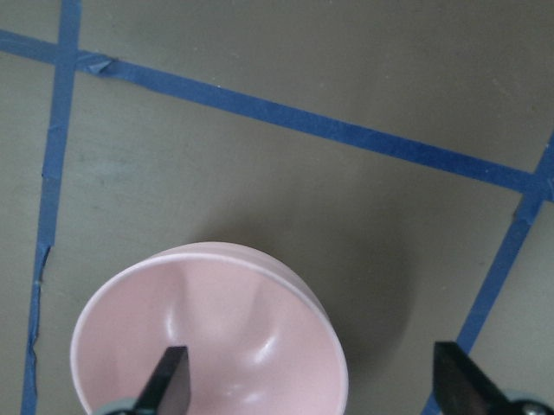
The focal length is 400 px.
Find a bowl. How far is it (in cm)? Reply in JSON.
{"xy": [217, 346], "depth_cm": 22.7}
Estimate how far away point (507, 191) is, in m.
0.19
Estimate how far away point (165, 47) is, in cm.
18.6
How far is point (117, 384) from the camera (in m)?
0.19
